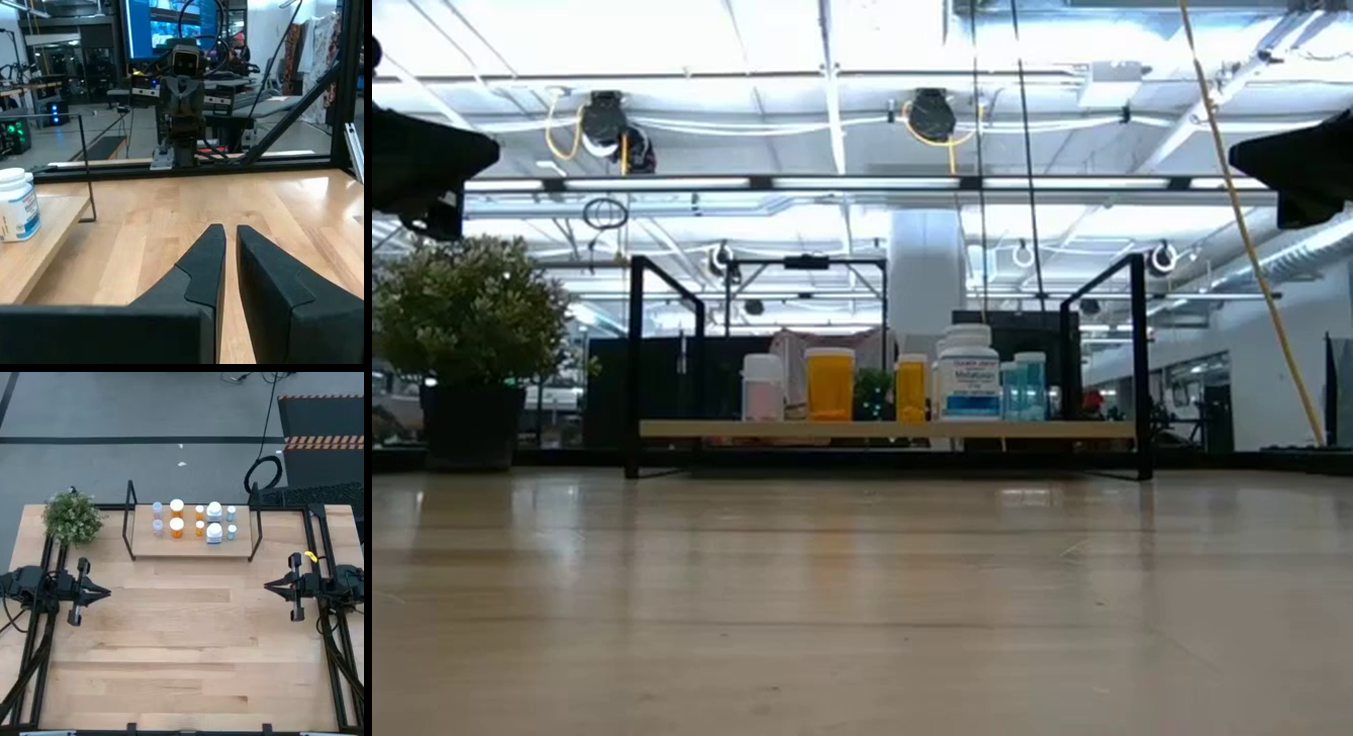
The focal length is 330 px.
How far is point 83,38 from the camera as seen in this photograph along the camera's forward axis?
4813mm

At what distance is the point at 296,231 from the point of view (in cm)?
48.3

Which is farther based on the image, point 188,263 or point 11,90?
point 11,90

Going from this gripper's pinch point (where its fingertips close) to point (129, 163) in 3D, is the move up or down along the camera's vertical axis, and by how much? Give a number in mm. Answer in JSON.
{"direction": "up", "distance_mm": 66}

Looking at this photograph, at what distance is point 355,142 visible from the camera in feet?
2.26

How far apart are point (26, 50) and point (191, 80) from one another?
5.16m

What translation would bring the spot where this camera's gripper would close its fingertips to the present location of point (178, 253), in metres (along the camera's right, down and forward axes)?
(-0.020, 0.077, 0.338)

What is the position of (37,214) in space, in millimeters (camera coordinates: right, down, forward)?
(-190, 44, 441)

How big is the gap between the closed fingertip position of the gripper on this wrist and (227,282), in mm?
289

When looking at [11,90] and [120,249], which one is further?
[11,90]

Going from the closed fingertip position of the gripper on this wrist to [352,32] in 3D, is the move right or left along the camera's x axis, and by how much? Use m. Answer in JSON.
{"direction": "right", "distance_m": 0.335}

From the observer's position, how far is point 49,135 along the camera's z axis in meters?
5.16

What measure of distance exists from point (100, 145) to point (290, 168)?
377.5cm

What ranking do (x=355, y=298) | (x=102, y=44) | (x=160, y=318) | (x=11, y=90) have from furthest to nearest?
(x=102, y=44), (x=11, y=90), (x=355, y=298), (x=160, y=318)

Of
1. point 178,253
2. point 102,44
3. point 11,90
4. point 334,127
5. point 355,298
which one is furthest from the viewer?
point 102,44

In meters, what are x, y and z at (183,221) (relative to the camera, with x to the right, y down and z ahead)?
(0.003, 0.065, 0.534)

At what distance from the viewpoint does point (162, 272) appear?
406mm

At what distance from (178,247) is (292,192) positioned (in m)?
0.28

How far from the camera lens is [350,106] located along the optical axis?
69.5 cm

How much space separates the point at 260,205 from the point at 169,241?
0.19 m

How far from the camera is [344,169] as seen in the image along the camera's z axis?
2.401ft

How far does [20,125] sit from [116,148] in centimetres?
131.0

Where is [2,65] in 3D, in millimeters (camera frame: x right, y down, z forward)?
(-2559, -1667, 4784)

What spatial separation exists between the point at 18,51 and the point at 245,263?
563.6 centimetres

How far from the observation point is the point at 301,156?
78.0 cm

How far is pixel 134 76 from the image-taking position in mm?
576

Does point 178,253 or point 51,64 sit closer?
point 178,253
